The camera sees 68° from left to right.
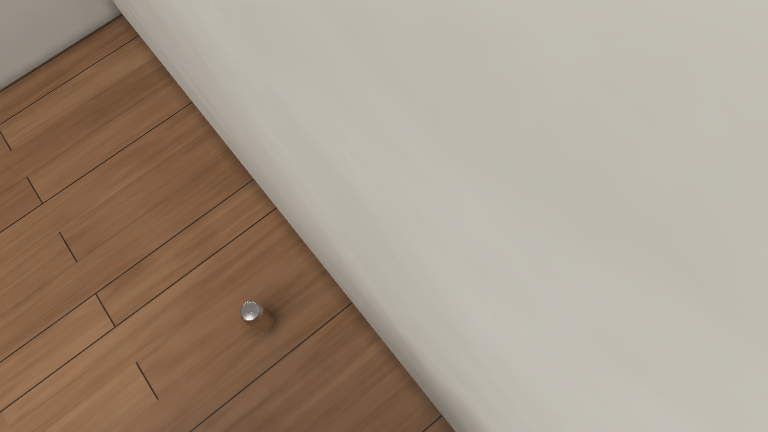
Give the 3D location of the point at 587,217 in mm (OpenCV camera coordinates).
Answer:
(52, 0, 146)

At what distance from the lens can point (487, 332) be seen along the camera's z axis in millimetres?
341

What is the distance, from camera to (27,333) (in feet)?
5.55

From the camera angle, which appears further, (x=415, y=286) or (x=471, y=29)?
(x=415, y=286)

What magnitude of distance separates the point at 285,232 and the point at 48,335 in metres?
0.75

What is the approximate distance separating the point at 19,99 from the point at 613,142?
2.38m

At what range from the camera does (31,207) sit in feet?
6.10

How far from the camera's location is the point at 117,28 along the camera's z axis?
2.12 m

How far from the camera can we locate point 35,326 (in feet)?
5.57

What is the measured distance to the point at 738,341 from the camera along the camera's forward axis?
0.410 ft

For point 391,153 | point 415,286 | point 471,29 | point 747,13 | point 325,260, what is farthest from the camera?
point 325,260

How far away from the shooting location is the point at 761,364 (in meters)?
0.12

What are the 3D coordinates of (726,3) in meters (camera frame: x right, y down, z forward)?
(0.045, -0.028, 0.076)

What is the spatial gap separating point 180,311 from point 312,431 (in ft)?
1.72

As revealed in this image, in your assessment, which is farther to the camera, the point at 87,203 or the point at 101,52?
the point at 101,52

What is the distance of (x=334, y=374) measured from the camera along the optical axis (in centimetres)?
156.2

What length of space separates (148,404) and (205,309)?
0.959ft

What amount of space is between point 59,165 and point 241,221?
683 mm

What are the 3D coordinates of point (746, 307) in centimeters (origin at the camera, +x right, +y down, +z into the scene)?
(7.2, 1.8, 11.5)

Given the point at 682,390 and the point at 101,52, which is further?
the point at 101,52

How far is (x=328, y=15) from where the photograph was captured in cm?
21.2

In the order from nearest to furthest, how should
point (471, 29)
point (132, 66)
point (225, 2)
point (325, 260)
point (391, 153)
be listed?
point (471, 29), point (391, 153), point (225, 2), point (325, 260), point (132, 66)

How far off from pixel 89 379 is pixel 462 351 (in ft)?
4.91
